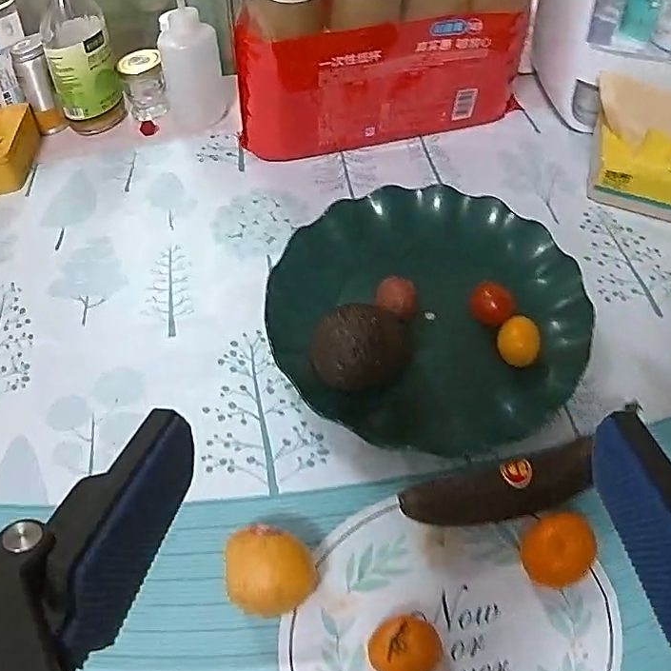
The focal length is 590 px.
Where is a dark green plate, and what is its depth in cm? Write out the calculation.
Location: (541, 238)
Endpoints: (264, 294), (591, 343)
Span in pixels = sqrt((591 - 264)**2 + (343 - 294)**2) = 331 px
Actual span ~ 23.9 cm
Distance = focal length * actual span / span in pixels = 590 * 23.9 / 331 = 42.6 cm
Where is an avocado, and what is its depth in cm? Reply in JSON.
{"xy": [358, 346], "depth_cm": 35.4}
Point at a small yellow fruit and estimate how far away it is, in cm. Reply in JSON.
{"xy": [518, 338], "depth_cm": 39.3}
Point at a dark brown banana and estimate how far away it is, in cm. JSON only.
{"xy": [484, 490], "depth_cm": 31.8}
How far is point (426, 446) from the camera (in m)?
0.35
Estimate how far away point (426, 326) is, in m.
0.43
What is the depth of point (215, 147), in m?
0.57
